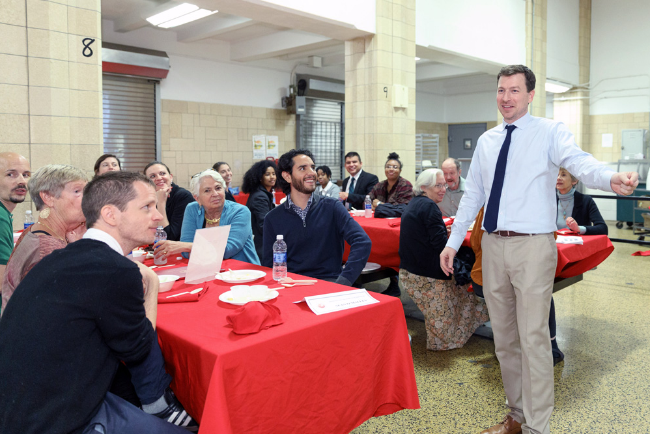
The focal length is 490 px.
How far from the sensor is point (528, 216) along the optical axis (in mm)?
2248

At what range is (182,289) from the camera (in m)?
2.32

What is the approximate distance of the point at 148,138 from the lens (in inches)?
341

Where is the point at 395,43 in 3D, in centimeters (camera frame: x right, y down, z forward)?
(107, -264, 751)

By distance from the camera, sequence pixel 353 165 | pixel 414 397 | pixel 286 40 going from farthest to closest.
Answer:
pixel 286 40, pixel 353 165, pixel 414 397

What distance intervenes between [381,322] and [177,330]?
0.80m

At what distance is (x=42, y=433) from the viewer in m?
1.32

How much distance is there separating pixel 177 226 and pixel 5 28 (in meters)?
2.11

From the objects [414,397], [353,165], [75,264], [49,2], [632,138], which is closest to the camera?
[75,264]

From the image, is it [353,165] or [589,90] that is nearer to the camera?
[353,165]

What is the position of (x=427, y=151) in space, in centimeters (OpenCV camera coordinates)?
(295, -189, 1420)

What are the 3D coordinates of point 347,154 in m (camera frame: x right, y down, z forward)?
(0.32, -0.90, 7.04)

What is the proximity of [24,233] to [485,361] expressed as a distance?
2.92m

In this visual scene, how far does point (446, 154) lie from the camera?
51.1 feet

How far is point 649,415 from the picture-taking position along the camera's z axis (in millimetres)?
2658

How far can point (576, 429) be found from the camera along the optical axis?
252 cm

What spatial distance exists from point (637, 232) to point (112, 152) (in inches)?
375

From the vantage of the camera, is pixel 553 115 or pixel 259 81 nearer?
pixel 259 81

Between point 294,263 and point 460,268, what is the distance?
135 centimetres

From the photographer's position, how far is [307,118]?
11040mm

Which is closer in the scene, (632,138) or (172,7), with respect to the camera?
(172,7)

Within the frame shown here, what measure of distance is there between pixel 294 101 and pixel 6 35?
22.3ft

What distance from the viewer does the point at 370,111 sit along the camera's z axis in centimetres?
748
